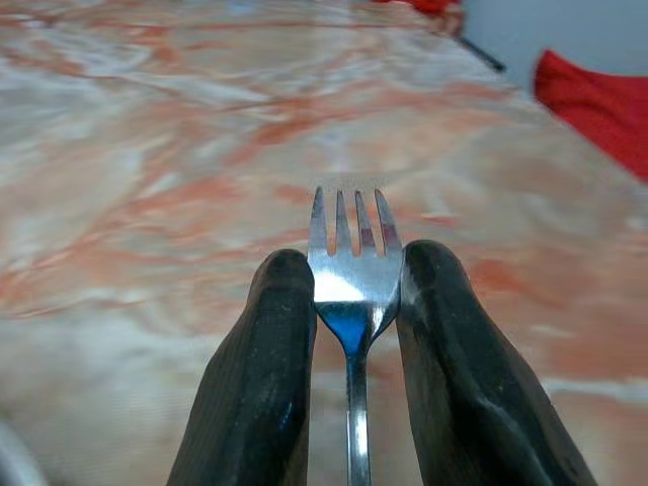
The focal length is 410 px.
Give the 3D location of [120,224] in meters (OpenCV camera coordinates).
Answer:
(-0.118, -0.010, 0.232)

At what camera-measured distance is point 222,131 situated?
31.9 cm

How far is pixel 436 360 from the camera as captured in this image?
67 millimetres

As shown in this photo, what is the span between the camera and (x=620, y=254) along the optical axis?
9.62 inches

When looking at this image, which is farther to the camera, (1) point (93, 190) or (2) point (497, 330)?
(1) point (93, 190)

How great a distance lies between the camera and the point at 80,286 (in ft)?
0.65

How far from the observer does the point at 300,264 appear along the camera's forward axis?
9.2cm

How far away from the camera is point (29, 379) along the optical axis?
15.9cm

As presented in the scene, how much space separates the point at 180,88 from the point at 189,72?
1.62 inches

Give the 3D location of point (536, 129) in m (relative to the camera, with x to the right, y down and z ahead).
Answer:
(0.187, -0.102, 0.367)

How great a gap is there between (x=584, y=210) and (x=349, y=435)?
26.0 centimetres

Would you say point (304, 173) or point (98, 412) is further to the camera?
point (304, 173)

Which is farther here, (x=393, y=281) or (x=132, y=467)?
(x=132, y=467)

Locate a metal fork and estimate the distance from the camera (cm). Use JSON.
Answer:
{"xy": [350, 272], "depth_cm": 10.2}

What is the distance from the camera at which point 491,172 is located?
0.994ft

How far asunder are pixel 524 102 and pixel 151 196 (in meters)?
0.36

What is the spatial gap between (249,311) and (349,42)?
52.0 centimetres

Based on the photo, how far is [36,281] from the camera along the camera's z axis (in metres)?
0.20
